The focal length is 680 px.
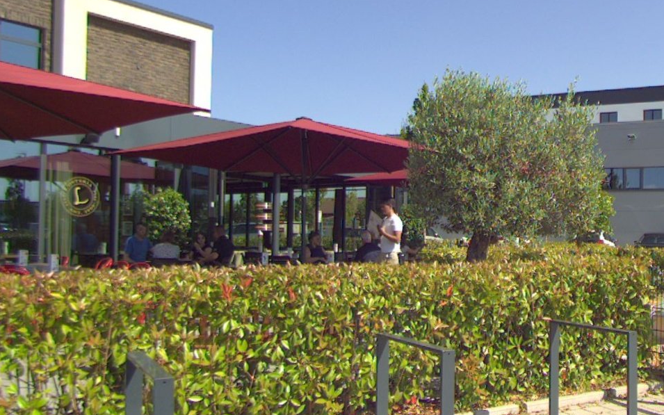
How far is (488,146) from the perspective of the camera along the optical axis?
6205mm

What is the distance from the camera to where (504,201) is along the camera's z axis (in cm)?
635

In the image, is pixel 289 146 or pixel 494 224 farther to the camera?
pixel 289 146

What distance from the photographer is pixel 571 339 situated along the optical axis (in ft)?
19.2

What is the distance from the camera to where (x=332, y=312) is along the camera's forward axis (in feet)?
15.5

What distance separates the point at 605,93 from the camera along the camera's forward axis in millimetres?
61545

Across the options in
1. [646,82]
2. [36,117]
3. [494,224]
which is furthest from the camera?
[646,82]

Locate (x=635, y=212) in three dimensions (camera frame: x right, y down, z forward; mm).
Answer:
(15080, 212, 32191)

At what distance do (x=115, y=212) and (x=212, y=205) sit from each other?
6.71 feet

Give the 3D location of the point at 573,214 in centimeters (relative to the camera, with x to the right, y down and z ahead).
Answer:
(242, 6, 656)

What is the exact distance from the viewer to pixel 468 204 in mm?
6316

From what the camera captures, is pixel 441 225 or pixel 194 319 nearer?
pixel 194 319

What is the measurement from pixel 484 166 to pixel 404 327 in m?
1.85

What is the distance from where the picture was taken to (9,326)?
399 centimetres

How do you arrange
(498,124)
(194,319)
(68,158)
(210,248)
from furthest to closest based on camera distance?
(68,158) > (210,248) > (498,124) > (194,319)

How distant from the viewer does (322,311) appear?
4.68 m

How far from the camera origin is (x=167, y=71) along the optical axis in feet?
65.2

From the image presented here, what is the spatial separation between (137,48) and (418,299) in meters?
15.9

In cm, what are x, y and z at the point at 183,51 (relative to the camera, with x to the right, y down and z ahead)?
(-401, -415, 2028)

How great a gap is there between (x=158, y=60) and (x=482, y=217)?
15.2 meters

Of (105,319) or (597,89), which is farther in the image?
(597,89)

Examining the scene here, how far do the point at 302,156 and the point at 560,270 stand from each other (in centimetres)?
927

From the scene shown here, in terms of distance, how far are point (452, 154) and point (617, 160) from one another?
2964 centimetres
